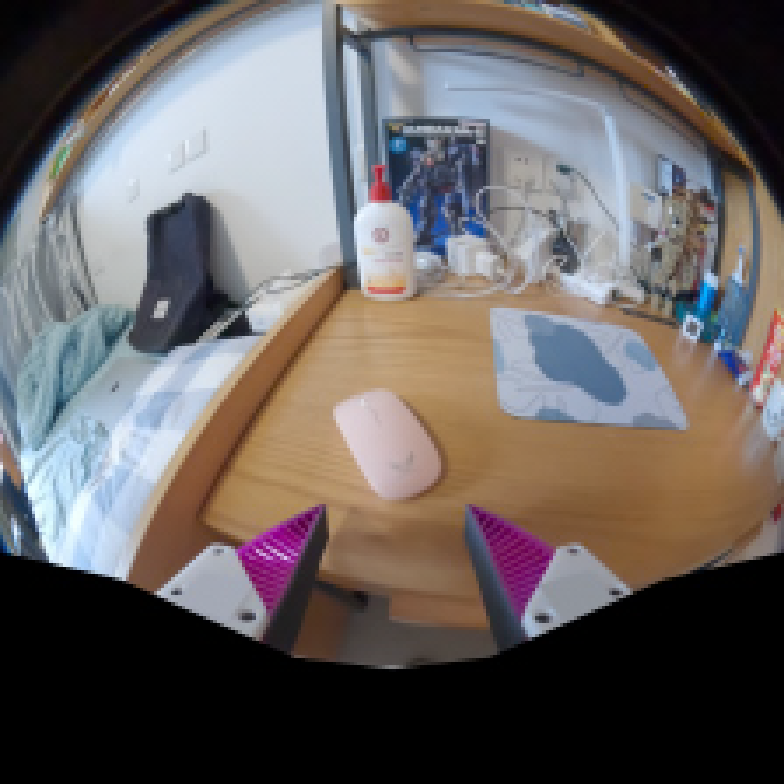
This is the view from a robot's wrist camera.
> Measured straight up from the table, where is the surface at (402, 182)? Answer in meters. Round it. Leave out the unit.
0.17
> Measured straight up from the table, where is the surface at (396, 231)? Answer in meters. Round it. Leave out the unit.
0.11
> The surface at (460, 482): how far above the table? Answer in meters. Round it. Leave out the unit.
0.00
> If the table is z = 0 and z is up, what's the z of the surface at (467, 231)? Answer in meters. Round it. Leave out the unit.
0.07
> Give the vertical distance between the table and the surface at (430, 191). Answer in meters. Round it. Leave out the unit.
0.15
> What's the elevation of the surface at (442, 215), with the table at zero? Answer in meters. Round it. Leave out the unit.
0.10
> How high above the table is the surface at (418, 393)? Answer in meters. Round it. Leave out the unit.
0.00
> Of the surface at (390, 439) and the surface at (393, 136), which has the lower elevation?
surface at (390, 439)
